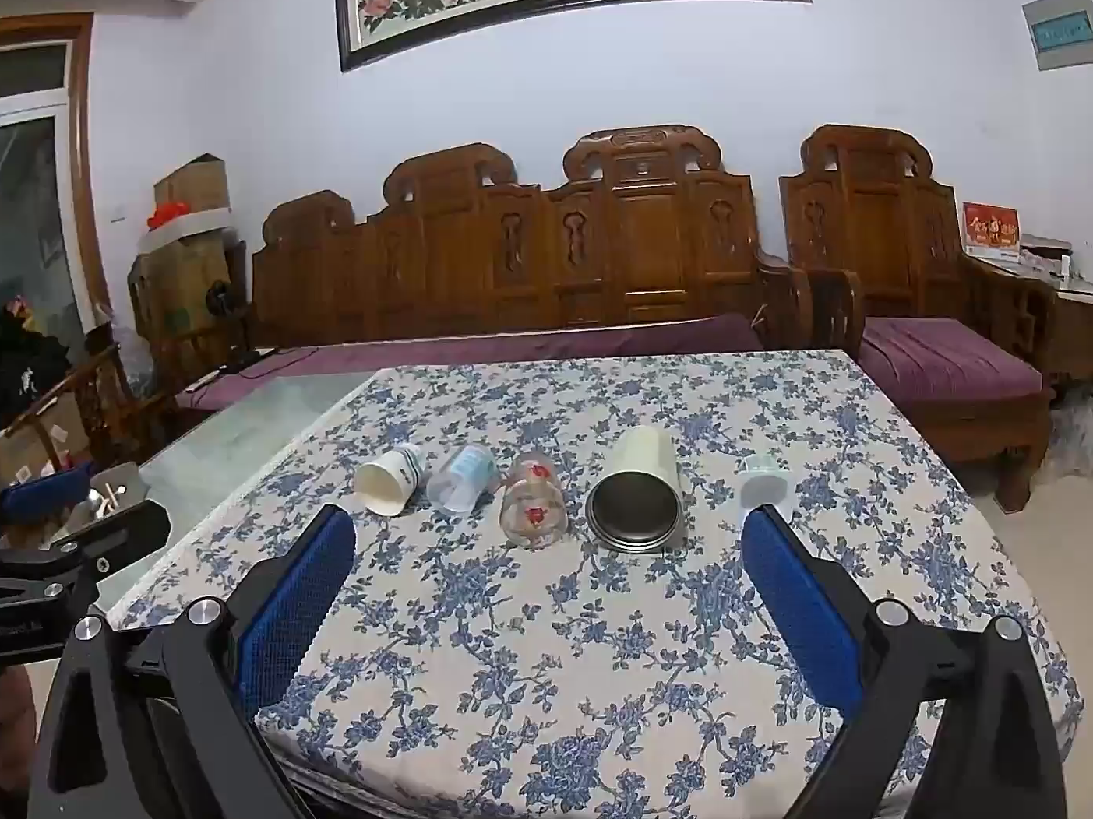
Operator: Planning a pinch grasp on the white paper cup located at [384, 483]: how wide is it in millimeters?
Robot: ~63 millimeters.
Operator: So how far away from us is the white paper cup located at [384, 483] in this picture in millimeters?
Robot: ~526 millimeters.
